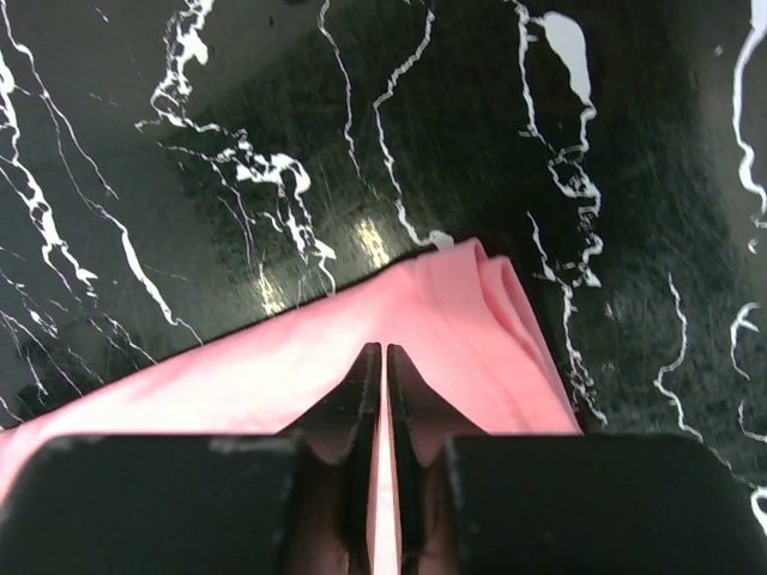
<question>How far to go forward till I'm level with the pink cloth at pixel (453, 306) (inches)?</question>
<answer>0.8 inches.</answer>
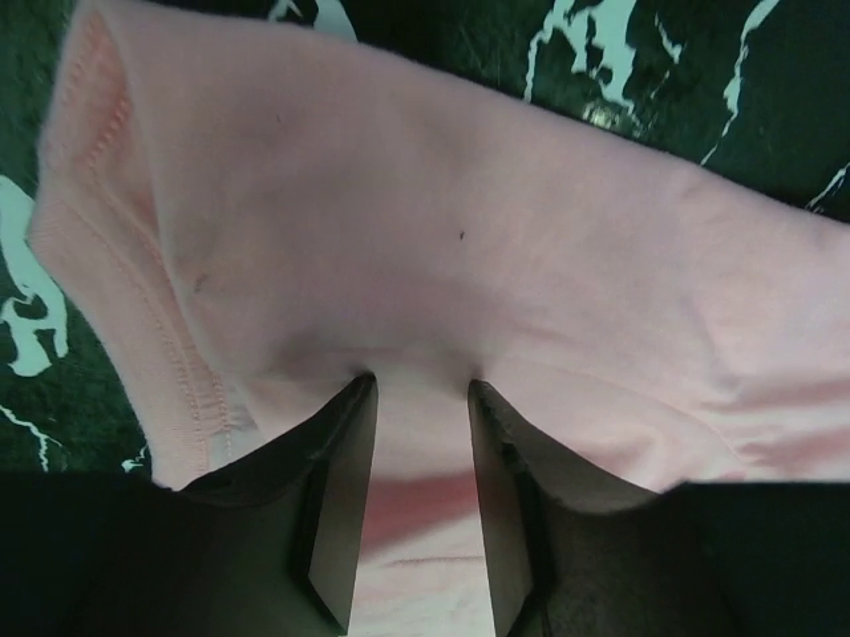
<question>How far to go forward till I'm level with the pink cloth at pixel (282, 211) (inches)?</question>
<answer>0.5 inches.</answer>
